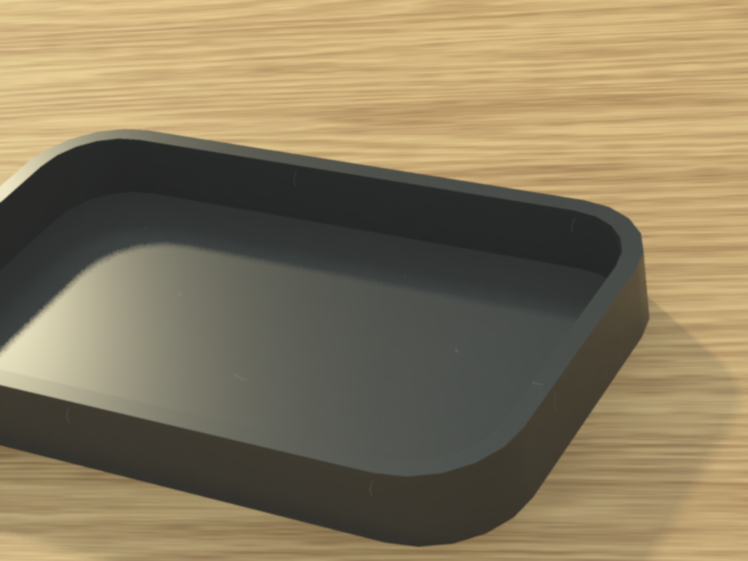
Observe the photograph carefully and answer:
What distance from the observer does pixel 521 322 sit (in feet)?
2.186

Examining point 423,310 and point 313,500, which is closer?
point 313,500

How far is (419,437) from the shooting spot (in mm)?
626

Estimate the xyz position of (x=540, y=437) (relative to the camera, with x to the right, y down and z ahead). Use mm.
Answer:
(47, 44, 599)

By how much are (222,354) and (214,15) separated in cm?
24.5

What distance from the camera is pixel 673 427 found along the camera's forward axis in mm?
618

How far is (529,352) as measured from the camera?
65.3 centimetres

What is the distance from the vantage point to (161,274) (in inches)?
28.29

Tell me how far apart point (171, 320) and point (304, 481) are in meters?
0.117

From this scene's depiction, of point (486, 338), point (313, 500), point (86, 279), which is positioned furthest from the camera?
point (86, 279)

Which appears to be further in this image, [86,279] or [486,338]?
[86,279]

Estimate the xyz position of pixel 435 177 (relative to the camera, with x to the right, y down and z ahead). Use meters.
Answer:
(0.020, -0.034, 0.702)

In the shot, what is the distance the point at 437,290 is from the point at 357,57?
0.567 feet

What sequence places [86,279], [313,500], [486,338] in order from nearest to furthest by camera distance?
[313,500], [486,338], [86,279]

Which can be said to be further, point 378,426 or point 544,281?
point 544,281

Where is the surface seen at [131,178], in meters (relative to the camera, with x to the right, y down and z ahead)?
(-0.086, -0.036, 0.763)

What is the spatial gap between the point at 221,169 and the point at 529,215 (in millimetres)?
118

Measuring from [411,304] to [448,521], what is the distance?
114 millimetres

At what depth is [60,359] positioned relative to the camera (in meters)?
0.686

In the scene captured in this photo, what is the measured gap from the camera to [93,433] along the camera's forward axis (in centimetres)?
63.1

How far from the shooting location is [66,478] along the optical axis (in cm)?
63.9

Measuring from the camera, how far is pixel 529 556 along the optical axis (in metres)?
0.582
